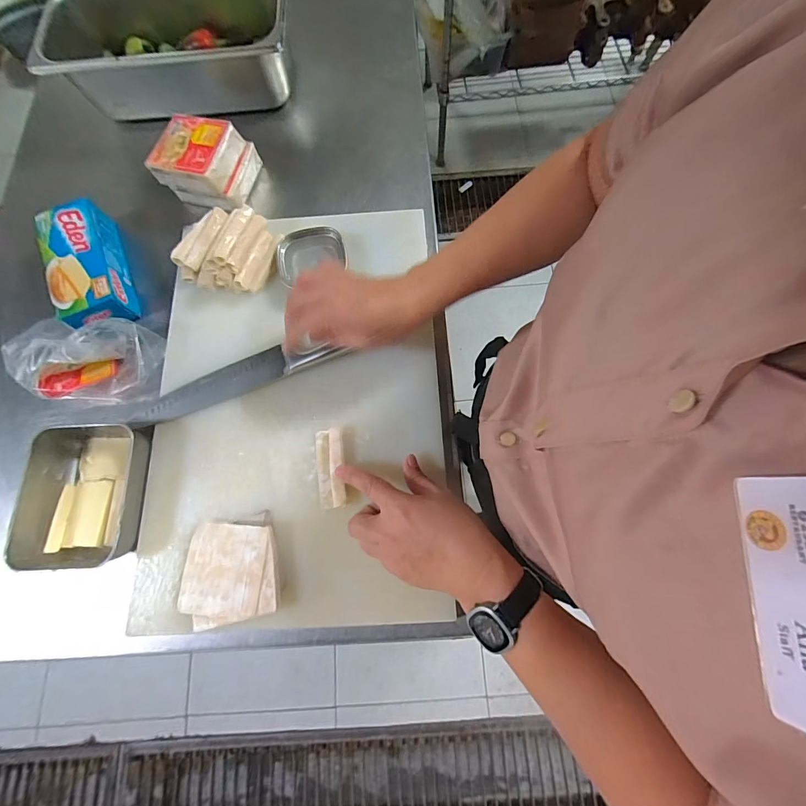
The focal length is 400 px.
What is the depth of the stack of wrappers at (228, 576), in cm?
37.8
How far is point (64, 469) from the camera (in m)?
0.386
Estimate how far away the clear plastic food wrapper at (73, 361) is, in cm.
45.0
